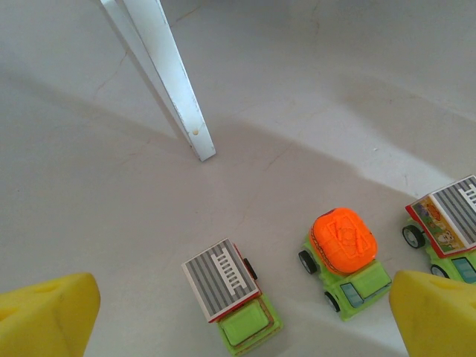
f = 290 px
<question>For the grey-top truck at <230, 297> and the shelf leg at <175, 97>, which is closer to the gripper's fingertips?</question>
<answer>the grey-top truck</answer>
<question>Is the orange-top truck at <343, 264> positioned on the left of my jaws? Yes or no?</question>
<answer>no</answer>
<question>In the direction the gripper is pointing, would moving 0.7 inches leave the fingertips short of the orange-top truck at <343, 264>? Yes or no?</question>
<answer>yes</answer>
